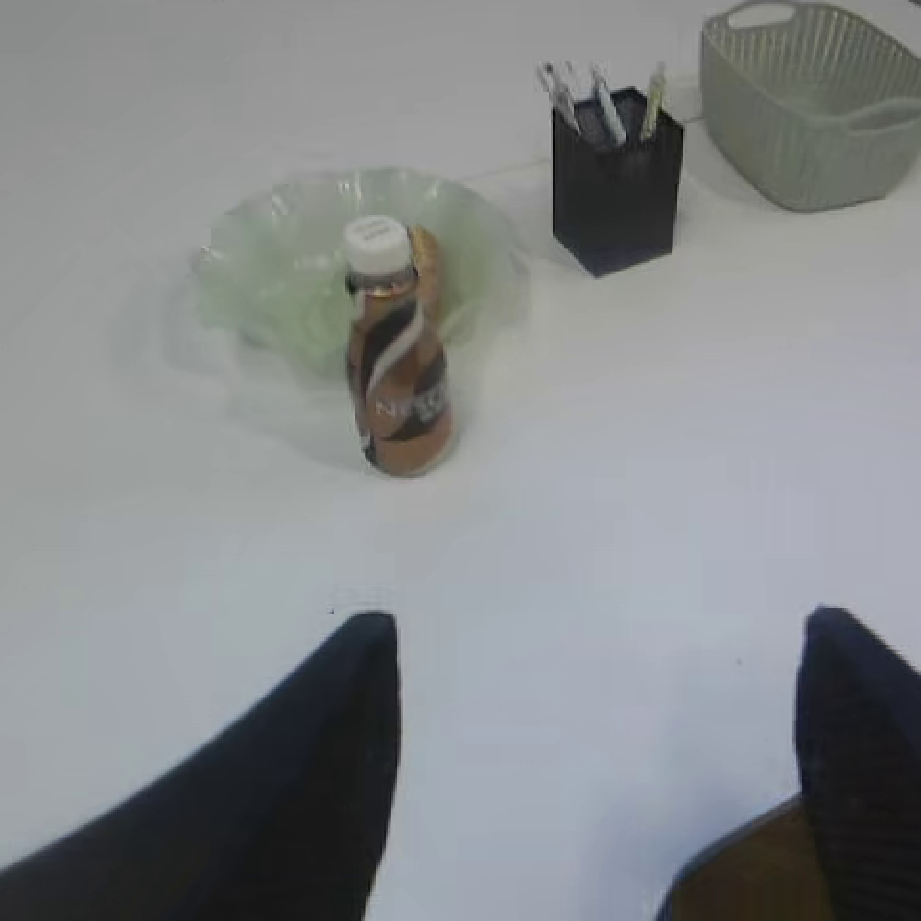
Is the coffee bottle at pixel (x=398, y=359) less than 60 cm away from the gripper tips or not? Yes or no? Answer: yes
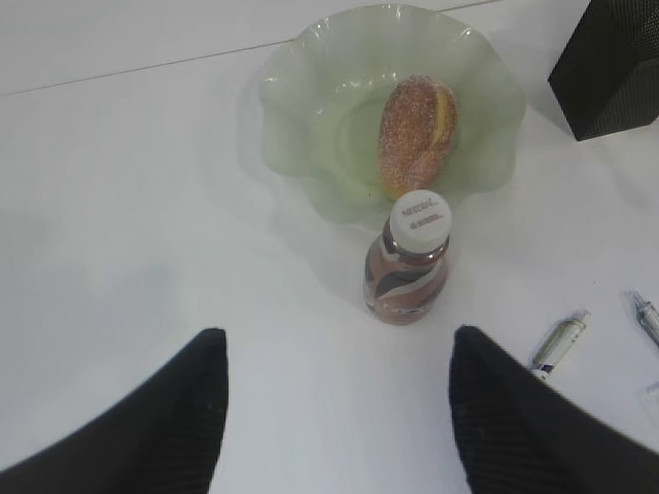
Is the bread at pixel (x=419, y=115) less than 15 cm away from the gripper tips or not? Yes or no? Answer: no
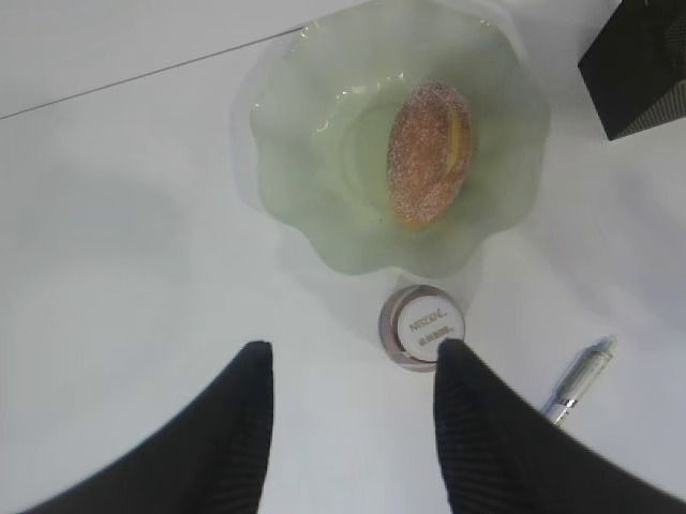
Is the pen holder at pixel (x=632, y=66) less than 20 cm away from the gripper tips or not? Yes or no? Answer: no
